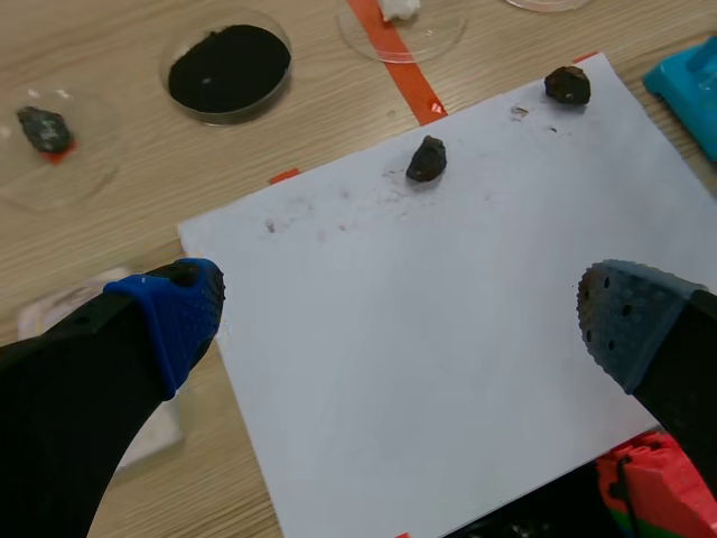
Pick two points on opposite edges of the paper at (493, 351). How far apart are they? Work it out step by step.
Real span ≈ 21.1 cm
Edge pixels: (406, 134), (546, 482)
Span in pixels = sqrt((546 - 406)^2 + (482 - 134)^2) = 375 px
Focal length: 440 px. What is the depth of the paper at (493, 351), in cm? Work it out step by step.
Distance = focal length * real span / span in pixels = 440 * 21.1 / 375 = 24.8 cm
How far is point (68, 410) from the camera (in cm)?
6.6
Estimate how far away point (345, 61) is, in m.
0.300
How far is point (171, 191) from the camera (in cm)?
27.2
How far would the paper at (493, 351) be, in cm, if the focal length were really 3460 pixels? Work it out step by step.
Distance = focal length * real span / span in pixels = 3460 * 21.1 / 375 = 194.7 cm
